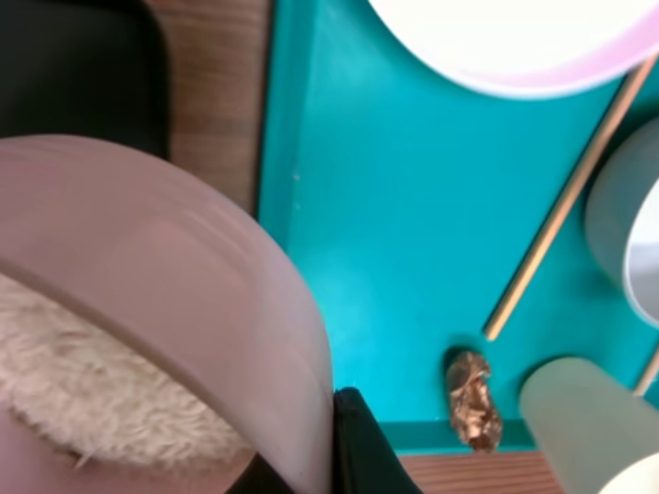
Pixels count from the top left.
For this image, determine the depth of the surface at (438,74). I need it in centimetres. 21
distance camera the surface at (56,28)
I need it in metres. 0.18
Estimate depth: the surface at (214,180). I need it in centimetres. 21
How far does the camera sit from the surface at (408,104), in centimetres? 21
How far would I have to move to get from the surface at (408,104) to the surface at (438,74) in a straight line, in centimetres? 2
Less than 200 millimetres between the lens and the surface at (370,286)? no
